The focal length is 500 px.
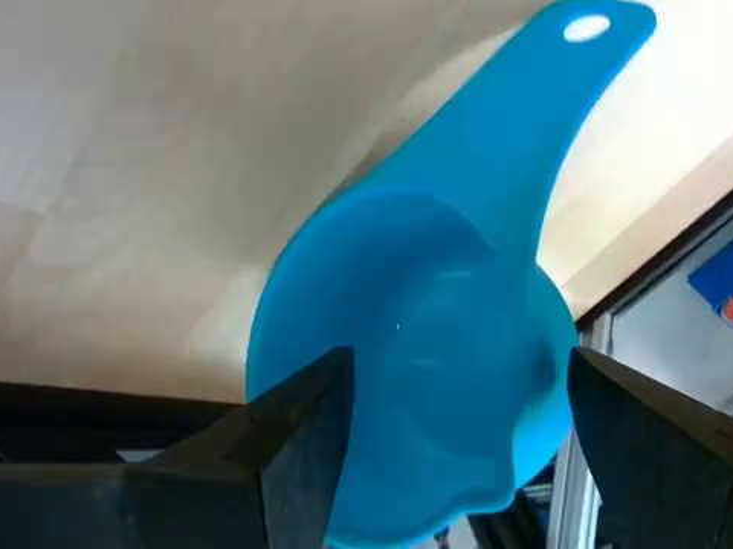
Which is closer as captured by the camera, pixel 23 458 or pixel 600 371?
pixel 600 371

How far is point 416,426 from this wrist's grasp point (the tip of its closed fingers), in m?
0.024

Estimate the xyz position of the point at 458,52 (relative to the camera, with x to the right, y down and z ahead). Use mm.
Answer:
(23, -55, 121)

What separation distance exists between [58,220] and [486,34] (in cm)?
10.9

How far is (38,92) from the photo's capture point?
0.097m

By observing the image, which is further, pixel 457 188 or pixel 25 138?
pixel 457 188

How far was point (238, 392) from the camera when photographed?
194 mm

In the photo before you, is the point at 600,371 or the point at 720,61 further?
the point at 720,61

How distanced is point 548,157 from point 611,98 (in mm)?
56

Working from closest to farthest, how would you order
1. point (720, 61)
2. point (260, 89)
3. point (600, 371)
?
point (600, 371) < point (260, 89) < point (720, 61)

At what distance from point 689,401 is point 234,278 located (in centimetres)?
11.9

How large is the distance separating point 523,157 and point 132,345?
12.5 cm

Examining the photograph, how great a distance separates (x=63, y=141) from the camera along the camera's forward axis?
105mm

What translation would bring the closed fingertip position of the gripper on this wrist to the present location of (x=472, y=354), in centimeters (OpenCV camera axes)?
(0.5, -0.1, 1.1)

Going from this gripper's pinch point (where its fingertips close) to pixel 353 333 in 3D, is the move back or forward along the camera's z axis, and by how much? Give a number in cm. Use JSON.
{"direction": "forward", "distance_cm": 2.6}

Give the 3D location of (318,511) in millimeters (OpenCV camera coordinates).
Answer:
(-8, 39, 82)

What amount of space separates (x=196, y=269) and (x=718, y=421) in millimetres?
126

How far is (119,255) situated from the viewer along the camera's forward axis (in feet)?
0.425

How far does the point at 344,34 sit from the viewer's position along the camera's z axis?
0.108m

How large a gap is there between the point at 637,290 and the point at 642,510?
0.210 meters

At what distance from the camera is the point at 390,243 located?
0.130m

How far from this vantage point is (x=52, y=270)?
126 millimetres

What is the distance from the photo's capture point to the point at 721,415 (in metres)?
0.068

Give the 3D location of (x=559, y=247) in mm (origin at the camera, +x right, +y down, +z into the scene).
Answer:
(83, -11, 205)

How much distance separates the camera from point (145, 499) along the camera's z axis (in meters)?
0.040

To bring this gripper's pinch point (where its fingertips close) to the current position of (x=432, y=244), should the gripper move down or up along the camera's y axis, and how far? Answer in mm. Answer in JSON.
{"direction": "up", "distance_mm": 28}

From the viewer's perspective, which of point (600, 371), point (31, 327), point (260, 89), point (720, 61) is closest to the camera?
point (600, 371)
